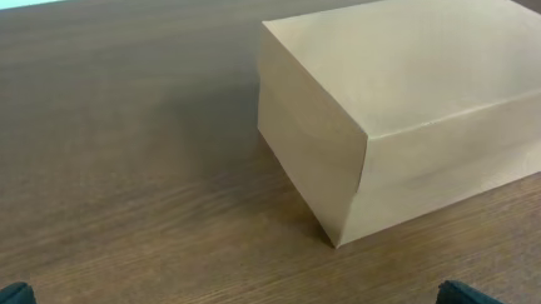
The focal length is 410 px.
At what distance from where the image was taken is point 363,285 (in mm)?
258

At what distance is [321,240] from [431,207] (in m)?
0.084

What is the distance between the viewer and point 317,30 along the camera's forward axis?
283 mm

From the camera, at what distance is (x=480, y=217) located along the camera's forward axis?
0.303m

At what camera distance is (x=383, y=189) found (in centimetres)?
24.7

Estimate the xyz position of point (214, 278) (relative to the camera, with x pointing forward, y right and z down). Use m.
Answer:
(0.255, -0.036, 0.080)

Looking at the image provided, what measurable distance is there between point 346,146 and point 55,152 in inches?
9.52

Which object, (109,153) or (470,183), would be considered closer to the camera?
(470,183)

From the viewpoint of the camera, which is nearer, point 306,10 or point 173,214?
point 173,214

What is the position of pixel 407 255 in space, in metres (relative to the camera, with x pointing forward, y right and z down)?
(0.276, 0.091, 0.069)

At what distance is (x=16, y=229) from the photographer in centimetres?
27.0

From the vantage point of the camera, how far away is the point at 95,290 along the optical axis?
243mm

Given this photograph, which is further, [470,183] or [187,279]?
[470,183]

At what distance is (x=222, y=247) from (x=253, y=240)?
0.022 meters

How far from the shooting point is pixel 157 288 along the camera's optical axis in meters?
0.247

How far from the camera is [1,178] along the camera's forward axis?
0.302 metres

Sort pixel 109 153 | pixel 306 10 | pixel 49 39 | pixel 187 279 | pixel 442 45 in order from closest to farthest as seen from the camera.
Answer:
1. pixel 187 279
2. pixel 442 45
3. pixel 109 153
4. pixel 49 39
5. pixel 306 10

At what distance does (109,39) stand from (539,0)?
565mm

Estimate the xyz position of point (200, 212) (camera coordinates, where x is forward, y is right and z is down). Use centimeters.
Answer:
(29.1, -5.1, 4.3)

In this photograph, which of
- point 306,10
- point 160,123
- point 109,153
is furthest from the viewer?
point 306,10

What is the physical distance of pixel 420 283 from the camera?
0.859 ft

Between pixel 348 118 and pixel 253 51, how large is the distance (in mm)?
259

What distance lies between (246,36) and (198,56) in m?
0.068
